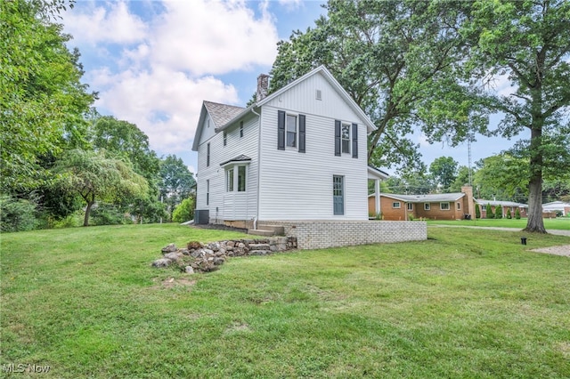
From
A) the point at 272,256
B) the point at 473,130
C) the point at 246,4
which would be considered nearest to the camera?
the point at 272,256

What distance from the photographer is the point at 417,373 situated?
106 inches

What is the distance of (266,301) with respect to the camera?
451 centimetres

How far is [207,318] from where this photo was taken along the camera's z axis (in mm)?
3766

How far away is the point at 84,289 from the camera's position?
4785 mm

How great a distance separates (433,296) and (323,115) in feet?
33.1

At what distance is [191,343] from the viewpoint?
316 cm

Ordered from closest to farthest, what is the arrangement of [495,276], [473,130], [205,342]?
[205,342], [495,276], [473,130]

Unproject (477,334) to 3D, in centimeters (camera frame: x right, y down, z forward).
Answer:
(219, 164, 348)

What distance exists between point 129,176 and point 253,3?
1409 centimetres

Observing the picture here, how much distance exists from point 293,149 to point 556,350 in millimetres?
10468

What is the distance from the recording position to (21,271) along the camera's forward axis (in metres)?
6.09

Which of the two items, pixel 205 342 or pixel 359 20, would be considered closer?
pixel 205 342

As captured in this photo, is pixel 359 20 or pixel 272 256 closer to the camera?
pixel 272 256

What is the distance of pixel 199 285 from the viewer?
203 inches

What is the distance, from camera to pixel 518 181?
673 inches

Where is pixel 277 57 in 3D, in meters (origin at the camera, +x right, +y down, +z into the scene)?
(-0.48, -8.34, 19.31)

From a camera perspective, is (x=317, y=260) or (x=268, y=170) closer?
(x=317, y=260)

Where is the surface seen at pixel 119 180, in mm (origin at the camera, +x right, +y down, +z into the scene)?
(-10297, -583, 19078)

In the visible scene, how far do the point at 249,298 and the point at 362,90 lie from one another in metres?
16.2

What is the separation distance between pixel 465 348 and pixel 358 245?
7122 mm

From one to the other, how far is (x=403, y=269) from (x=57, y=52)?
18.3 meters

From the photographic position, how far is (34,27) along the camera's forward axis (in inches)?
335
